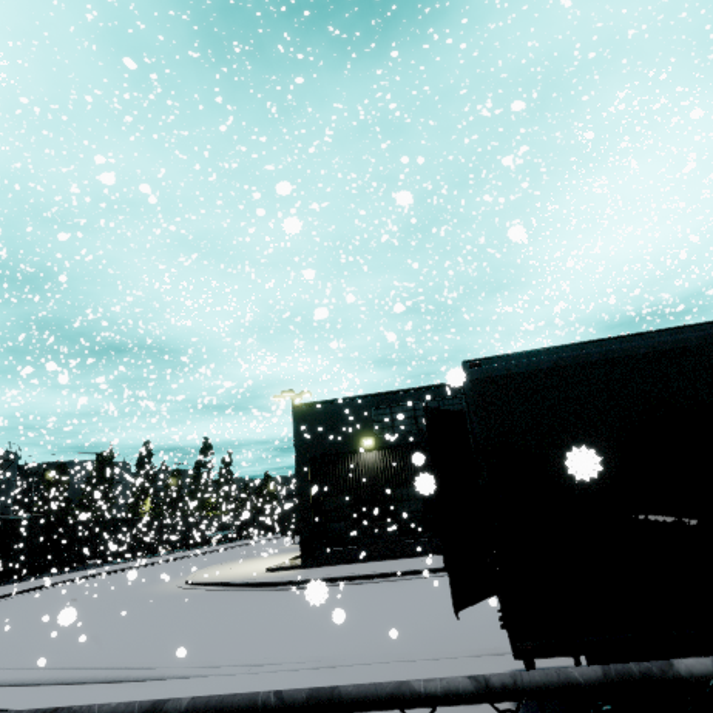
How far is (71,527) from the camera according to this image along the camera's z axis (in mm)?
45996

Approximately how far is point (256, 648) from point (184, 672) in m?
2.61

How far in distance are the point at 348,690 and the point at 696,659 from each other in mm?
561

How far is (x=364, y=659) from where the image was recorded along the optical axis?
321 inches

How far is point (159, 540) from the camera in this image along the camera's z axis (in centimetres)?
5915

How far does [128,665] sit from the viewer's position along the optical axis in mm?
9599

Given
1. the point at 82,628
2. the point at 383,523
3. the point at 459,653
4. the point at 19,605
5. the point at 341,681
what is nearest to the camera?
the point at 341,681

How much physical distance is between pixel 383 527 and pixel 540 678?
24358mm

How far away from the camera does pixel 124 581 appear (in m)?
32.6

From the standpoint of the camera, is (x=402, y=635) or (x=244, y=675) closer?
(x=244, y=675)

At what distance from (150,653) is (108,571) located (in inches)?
1307

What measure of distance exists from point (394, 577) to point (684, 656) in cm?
1555

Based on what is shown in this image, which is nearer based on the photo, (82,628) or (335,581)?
(82,628)

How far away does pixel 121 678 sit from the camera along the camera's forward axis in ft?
28.9

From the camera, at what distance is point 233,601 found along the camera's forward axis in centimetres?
1835

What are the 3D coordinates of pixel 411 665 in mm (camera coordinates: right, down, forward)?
(849, 4687, 7654)

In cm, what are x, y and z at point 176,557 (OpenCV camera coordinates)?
(-1738, 1972, 4949)

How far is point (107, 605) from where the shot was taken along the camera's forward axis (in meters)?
21.5

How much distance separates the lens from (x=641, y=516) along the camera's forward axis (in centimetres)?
468

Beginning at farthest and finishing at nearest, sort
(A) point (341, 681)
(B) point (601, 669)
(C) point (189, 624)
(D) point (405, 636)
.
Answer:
(C) point (189, 624) > (D) point (405, 636) > (A) point (341, 681) > (B) point (601, 669)

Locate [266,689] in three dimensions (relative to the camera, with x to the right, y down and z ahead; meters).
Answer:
(-1.29, 4.83, 7.41)

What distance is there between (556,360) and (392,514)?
20.2m

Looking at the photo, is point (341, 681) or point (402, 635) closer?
point (341, 681)
